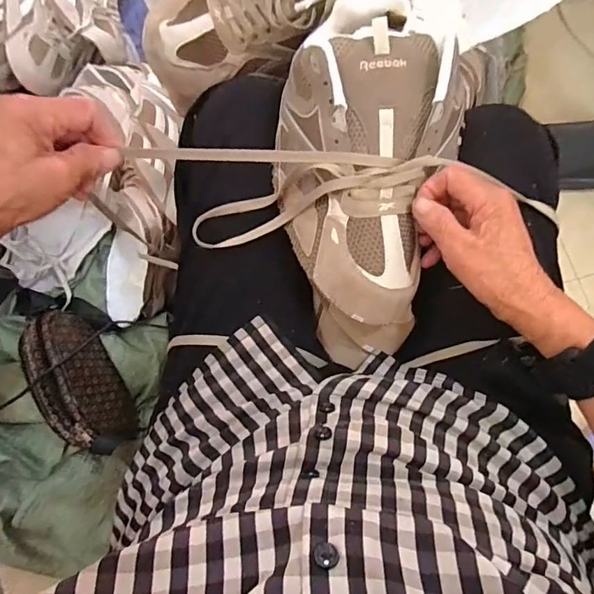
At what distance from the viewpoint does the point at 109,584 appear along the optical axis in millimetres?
214

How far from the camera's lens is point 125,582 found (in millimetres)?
215

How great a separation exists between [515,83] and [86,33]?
0.813 meters

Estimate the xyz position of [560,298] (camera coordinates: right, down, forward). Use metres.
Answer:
(0.177, 0.002, 0.302)

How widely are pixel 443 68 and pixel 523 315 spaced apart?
18.3 centimetres

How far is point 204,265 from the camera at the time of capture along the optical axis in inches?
15.31

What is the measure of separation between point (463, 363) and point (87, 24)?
32.03 inches

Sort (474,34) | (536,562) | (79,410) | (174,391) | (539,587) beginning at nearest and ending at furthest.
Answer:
(539,587) < (536,562) < (174,391) < (474,34) < (79,410)

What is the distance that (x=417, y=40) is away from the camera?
1.122 feet

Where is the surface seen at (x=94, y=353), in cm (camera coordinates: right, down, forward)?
(-33.0, 9.5, 73.4)

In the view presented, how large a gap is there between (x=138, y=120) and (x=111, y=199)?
146 millimetres

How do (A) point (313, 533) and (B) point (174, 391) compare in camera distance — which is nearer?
(A) point (313, 533)

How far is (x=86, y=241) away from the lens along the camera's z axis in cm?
81.4

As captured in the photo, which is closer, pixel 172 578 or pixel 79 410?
pixel 172 578

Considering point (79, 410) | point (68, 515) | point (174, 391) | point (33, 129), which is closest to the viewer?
point (33, 129)

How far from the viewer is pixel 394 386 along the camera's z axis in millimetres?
341

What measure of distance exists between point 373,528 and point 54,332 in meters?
0.612

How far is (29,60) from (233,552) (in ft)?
2.833

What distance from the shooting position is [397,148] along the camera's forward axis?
347 mm

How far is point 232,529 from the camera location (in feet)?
0.744

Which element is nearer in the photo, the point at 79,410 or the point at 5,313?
the point at 79,410

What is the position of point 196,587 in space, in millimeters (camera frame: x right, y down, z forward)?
(-49, 143, 213)

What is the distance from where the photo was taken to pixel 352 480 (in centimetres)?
27.5
